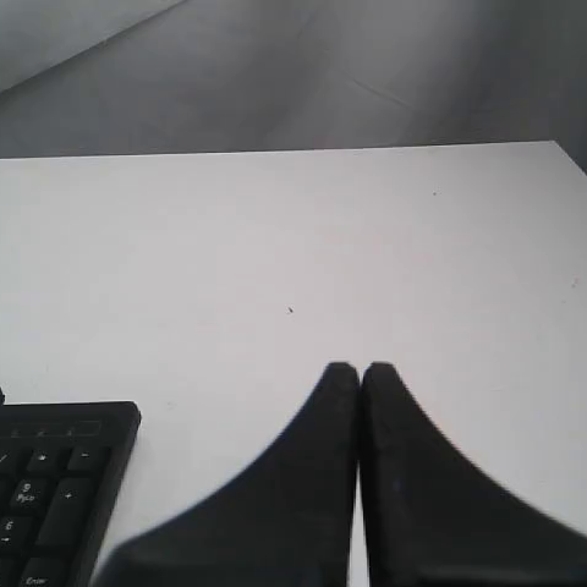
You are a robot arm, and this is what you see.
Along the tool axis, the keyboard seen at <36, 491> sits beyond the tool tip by 12 cm.
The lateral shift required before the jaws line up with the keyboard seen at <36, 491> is 14 cm to the left.
